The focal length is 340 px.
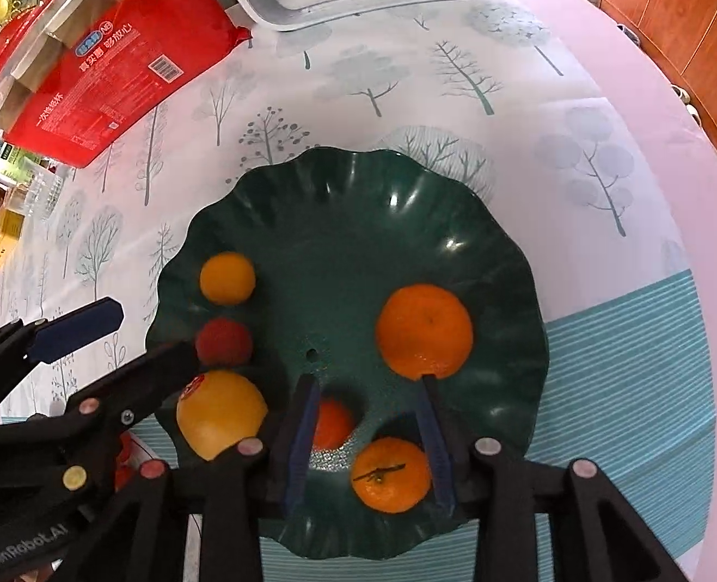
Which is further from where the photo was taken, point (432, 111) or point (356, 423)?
point (432, 111)

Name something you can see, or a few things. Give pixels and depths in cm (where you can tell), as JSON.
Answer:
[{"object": "dark red fruit", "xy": [223, 341], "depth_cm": 18.2}, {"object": "sticker", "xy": [192, 387]}, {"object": "small yellow-orange fruit", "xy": [227, 278], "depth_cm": 18.4}, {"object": "small red-orange fruit", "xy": [331, 425], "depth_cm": 16.0}, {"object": "dark green wavy plate", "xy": [343, 194], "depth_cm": 19.1}]

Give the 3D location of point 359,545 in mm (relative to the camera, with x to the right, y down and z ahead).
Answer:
(-1, 140, 145)

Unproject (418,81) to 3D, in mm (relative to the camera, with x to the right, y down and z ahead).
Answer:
(45, -160, 214)

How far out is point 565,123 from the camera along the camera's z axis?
0.182 m

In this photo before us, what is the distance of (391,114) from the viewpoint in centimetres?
21.3

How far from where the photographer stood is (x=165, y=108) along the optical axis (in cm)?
28.8

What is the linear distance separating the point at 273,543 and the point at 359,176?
24.9 centimetres

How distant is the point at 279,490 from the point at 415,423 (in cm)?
11.2

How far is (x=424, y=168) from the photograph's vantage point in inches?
6.81

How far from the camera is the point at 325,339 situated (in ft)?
0.609

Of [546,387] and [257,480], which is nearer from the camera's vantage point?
[257,480]

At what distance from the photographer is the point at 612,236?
0.163 m

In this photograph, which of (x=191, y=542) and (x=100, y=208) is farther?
(x=100, y=208)

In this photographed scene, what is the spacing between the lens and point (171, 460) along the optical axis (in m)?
0.206

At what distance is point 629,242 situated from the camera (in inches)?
6.26

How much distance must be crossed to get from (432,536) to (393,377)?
9.1 cm

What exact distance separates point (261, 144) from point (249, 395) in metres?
0.185
